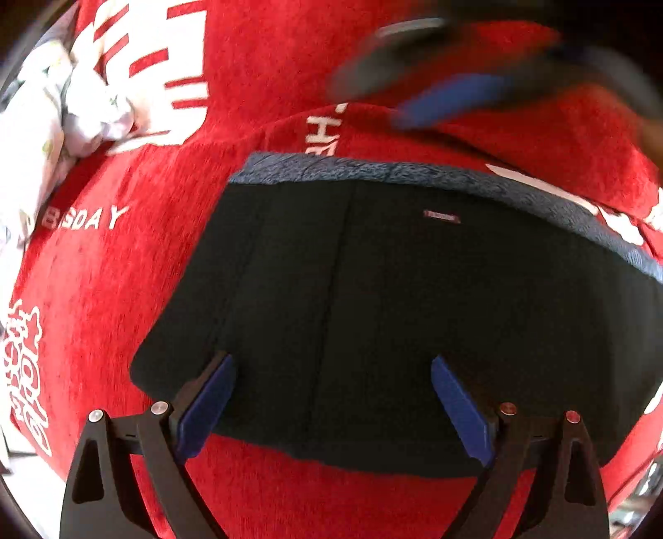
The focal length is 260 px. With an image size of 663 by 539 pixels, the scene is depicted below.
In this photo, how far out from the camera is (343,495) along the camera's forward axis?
104 mm

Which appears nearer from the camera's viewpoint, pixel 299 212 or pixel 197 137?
pixel 299 212

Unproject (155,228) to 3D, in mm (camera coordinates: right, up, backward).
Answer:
(-135, 40, -159)

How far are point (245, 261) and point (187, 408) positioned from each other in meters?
0.09

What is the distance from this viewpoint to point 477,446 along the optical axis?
0.06m

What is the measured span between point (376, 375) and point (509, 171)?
20.9 cm

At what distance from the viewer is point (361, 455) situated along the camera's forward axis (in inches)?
3.76

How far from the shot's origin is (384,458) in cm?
9.5

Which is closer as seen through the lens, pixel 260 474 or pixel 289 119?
pixel 260 474

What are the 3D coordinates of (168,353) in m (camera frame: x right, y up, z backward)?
(-0.087, -0.039, -0.112)

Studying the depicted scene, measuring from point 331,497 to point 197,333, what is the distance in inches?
4.61

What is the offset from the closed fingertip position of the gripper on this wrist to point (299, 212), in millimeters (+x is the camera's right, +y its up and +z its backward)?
(-19, 75, -15)

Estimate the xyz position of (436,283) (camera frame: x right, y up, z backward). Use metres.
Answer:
(0.054, -0.001, -0.122)

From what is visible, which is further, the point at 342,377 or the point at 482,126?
the point at 482,126

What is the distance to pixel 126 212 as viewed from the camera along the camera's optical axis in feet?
0.53

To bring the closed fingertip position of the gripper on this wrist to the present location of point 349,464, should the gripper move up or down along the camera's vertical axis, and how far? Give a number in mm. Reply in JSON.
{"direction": "down", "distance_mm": 51}

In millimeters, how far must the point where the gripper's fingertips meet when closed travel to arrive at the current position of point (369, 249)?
55

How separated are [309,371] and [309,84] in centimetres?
23.0

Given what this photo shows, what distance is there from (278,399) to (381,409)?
0.151 ft

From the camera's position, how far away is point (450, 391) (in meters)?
0.09

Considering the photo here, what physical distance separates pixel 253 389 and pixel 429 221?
0.422ft

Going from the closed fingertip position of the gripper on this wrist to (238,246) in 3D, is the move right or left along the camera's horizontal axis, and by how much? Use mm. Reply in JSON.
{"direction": "left", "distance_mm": 53}

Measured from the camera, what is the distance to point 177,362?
11.0 cm

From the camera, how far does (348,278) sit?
127 millimetres

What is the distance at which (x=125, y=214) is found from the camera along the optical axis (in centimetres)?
16.0
